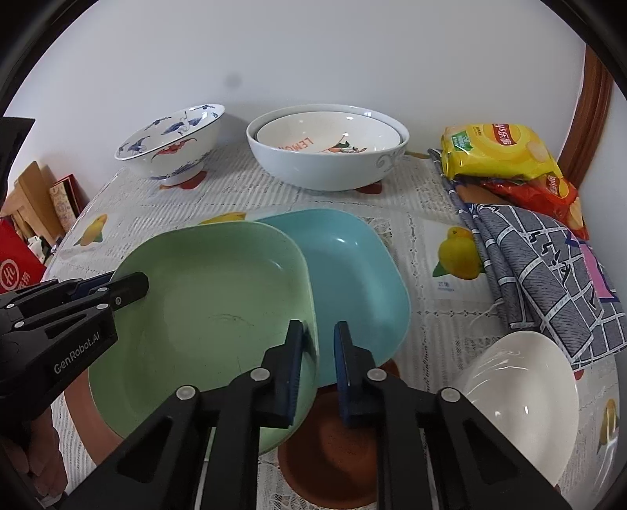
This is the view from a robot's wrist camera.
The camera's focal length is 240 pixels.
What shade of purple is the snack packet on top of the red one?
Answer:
It's yellow, not purple.
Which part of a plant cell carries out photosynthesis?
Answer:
The chloroplast.
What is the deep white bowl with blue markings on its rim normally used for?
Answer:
Serving or holding food.
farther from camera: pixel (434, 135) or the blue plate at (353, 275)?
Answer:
pixel (434, 135)
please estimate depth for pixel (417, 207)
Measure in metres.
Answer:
0.260
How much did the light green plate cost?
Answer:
Can't tell from the photo.
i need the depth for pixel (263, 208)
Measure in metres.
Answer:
0.248
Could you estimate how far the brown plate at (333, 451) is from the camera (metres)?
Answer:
0.109
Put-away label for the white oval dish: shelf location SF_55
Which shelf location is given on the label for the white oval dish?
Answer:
The label gives shelf location SF_55.
